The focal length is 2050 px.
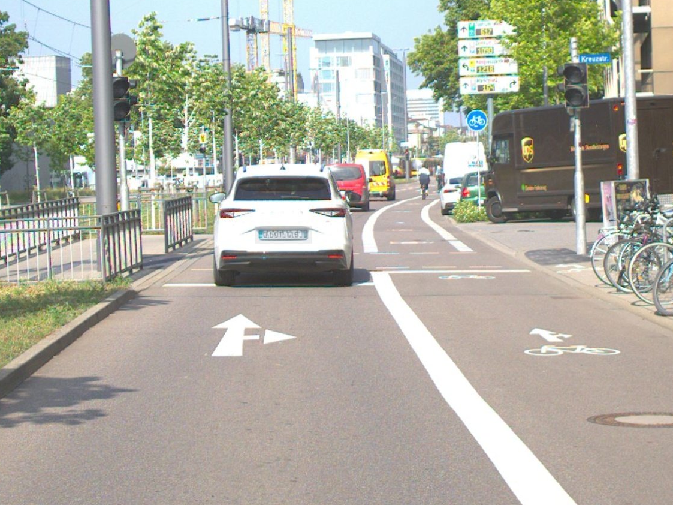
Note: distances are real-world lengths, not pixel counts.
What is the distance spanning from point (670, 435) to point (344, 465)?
7.06 ft

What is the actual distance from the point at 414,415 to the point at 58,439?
7.67 feet

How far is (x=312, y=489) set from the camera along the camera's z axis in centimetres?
982

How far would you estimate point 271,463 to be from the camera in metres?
10.8

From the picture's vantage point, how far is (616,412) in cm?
1309

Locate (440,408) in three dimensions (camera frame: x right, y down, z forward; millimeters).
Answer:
(666, 990, 13204)

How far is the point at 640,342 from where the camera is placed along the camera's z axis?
18.0 m

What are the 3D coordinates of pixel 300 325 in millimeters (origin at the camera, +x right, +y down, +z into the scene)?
(-344, 701, 19768)

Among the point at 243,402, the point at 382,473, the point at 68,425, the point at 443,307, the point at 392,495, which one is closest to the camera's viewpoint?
the point at 392,495

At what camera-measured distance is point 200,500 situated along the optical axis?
948cm

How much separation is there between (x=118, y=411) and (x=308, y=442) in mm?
1828

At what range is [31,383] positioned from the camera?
48.0 ft

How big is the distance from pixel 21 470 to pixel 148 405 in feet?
9.78

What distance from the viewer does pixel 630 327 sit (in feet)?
63.8

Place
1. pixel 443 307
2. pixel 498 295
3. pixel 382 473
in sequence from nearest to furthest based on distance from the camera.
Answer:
pixel 382 473, pixel 443 307, pixel 498 295

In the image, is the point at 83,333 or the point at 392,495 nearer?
the point at 392,495

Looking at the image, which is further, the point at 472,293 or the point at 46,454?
the point at 472,293

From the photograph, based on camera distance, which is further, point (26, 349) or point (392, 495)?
point (26, 349)

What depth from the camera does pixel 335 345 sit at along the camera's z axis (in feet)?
59.1

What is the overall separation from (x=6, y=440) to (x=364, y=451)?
2045mm

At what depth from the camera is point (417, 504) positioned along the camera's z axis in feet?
30.8

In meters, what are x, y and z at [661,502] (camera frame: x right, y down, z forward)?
(1.49, 1.14, 9.47)

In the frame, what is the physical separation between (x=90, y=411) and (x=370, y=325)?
747cm
